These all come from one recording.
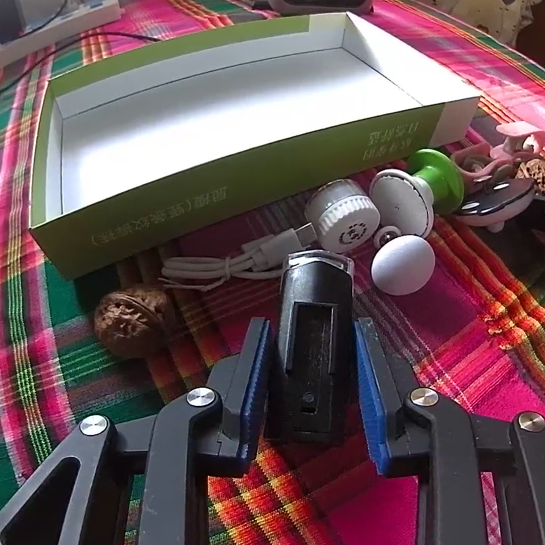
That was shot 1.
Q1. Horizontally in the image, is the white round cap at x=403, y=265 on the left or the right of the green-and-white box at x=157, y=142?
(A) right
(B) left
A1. A

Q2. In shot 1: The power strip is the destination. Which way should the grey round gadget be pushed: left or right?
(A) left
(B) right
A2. A

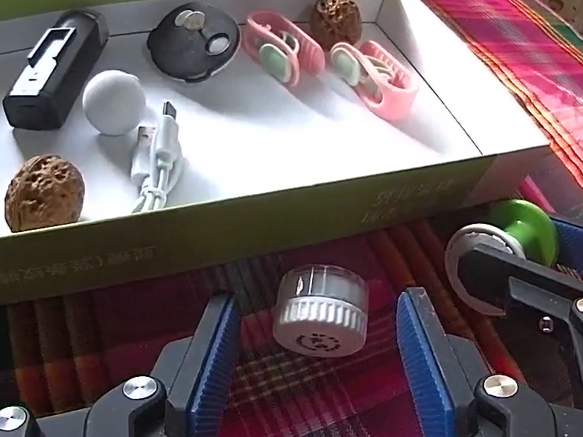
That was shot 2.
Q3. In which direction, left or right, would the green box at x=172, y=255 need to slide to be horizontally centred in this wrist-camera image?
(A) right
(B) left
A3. A

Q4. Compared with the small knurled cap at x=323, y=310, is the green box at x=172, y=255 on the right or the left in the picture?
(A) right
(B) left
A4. B

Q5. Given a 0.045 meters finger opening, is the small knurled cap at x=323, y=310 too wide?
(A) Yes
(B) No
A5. B

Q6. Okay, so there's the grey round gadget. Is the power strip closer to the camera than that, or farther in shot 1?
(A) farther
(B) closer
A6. A

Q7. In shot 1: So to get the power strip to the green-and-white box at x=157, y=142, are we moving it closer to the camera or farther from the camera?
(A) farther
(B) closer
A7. B

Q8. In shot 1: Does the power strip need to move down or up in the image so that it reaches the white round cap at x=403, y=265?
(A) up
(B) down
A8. B

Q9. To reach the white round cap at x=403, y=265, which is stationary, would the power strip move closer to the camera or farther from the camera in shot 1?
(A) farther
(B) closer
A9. B

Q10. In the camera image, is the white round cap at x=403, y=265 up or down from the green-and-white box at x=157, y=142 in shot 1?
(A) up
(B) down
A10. B

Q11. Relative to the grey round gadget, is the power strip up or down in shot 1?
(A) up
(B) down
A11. A

